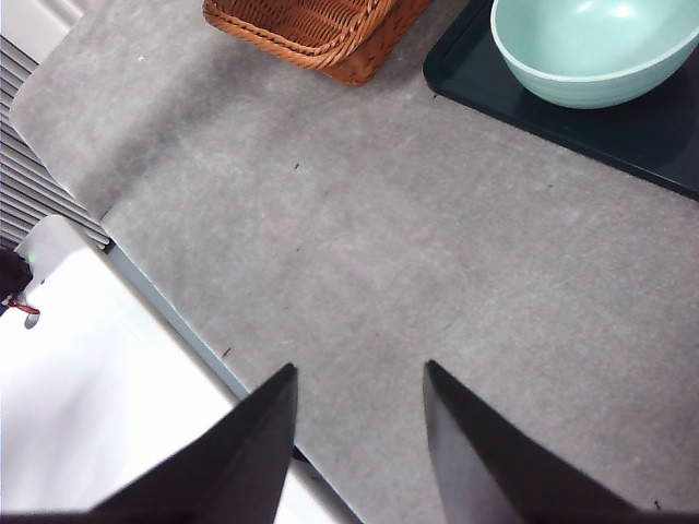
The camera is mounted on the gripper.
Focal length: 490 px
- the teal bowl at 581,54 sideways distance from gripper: right: 150 mm
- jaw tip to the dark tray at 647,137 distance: 264 mm
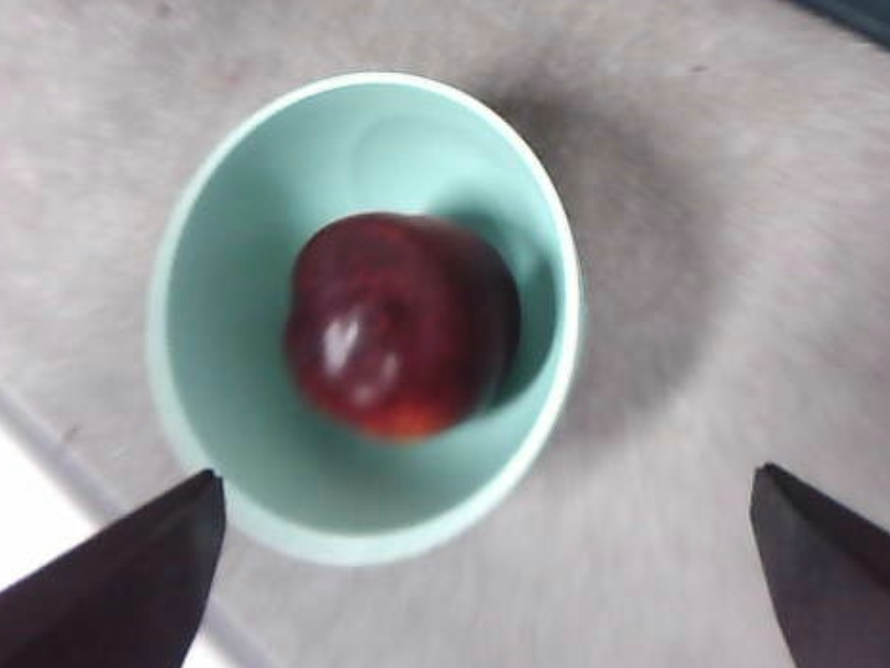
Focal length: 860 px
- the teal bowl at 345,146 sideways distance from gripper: left: 42 mm
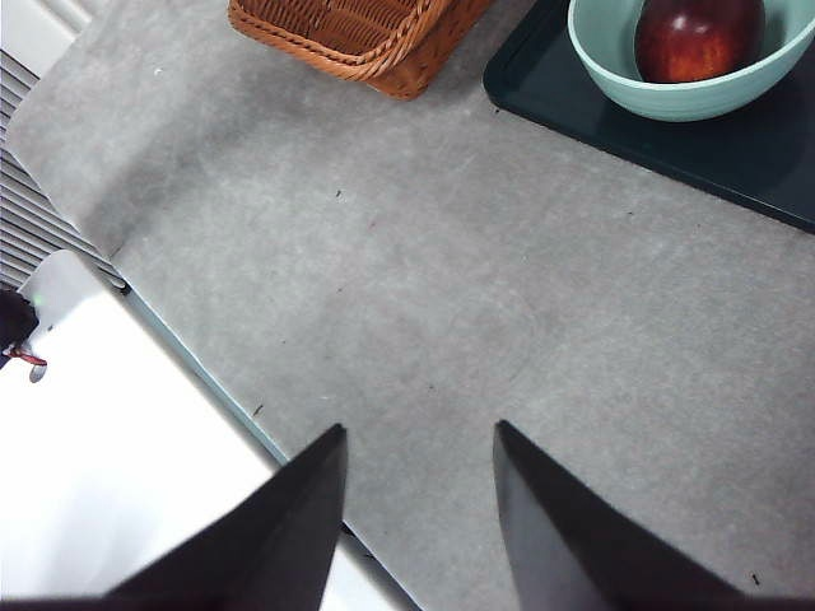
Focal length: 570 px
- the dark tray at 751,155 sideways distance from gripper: right: 170 mm
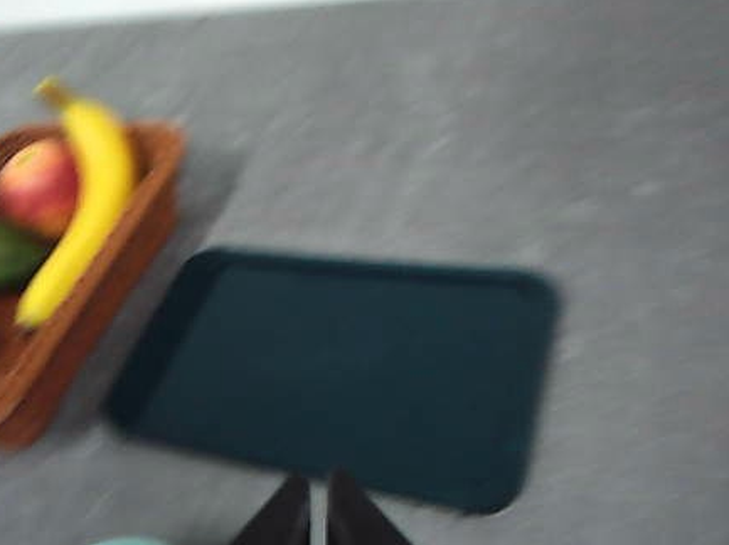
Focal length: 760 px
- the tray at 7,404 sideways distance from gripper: left: 178 mm
